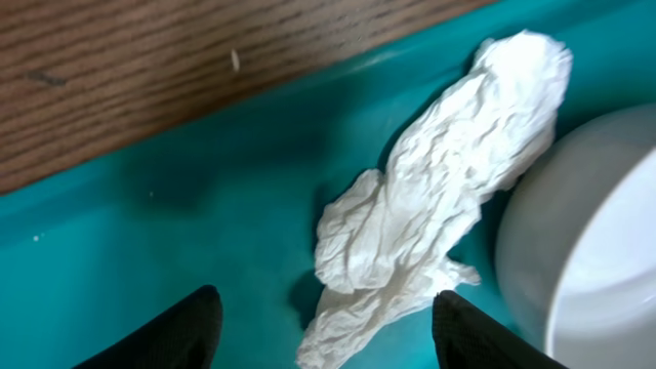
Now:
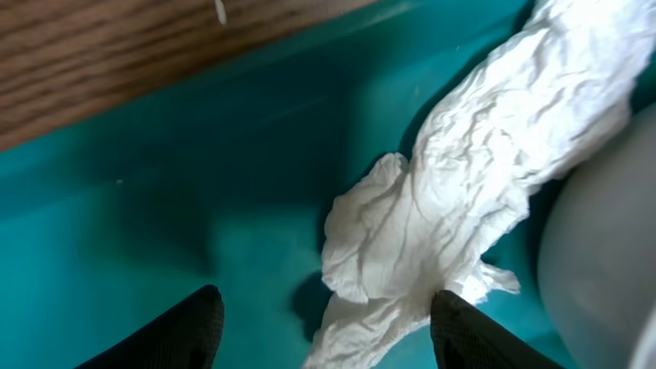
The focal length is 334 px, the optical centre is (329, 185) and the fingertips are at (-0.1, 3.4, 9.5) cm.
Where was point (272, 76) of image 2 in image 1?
[275, 111]
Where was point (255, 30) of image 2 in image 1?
[262, 74]
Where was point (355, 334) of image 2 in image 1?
[343, 320]
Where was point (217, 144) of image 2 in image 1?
[231, 163]
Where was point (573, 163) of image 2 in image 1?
[513, 176]
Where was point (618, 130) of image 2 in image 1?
[544, 150]
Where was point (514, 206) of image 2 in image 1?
[468, 211]
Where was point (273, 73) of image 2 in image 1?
[276, 108]
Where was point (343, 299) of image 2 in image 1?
[333, 291]
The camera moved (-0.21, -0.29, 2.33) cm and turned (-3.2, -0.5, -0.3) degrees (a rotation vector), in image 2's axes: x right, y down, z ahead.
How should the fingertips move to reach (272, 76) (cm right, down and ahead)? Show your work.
Match in image 1: (275, 111)
Lens distortion: small
Corrected for the turn = (275, 111) rotated by (3.2, 0.5, 0.3) degrees = (278, 91)
Disparity in y = 91 − 76 = 15 px
Pixels from centre = 91 − 185 = -94 px
Depth = (focal length × move down − pixels from centre × move ahead) / disparity = (334 × (-0.29) − (-94) × 2.33) / 15 = (-96.86 − (-219.02)) / 15 = 122.16 / 15 = 8.1 cm
Right of the camera = (x − centre x) × depth / focal length = (272 − 329) × 8.1 / 334 = -1.4 cm
Down from the camera = (y − centre y) × depth / focal length = (76 − 185) × 8.1 / 334 = -2.6 cm
Offset = (right, down, depth) − fingertips = (-1.4, -2.6, 8.1) − (-0.1, 3.4, 9.5) = (-1.3, -6.0, -1.4) cm
Would closing now pinch that exact spot? no
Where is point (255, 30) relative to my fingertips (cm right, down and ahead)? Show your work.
Match in image 1: (262, 74)
Lens distortion: small
Corrected for the turn = (262, 74) rotated by (3.2, 0.5, 0.3) degrees = (264, 53)
Disparity in y = 53 − 30 = 23 px
Pixels from centre = 53 − 185 = -132 px
Depth = (focal length × move down − pixels from centre × move ahead) / disparity = (334 × (-0.29) − (-132) × 2.33) / 23 = (-96.86 − (-307.56)) / 23 = 210.7 / 23 = 9.2 cm
Right of the camera = (x − centre x) × depth / focal length = (255 − 329) × 9.2 / 334 = -2.0 cm
Down from the camera = (y − centre y) × depth / focal length = (30 − 185) × 9.2 / 334 = -4.3 cm
Offset = (right, down, depth) − fingertips = (-2.0, -4.3, 9.2) − (-0.1, 3.4, 9.5) = (-1.9, -7.7, -0.3) cm
Would closing now pinch that exact spot? no
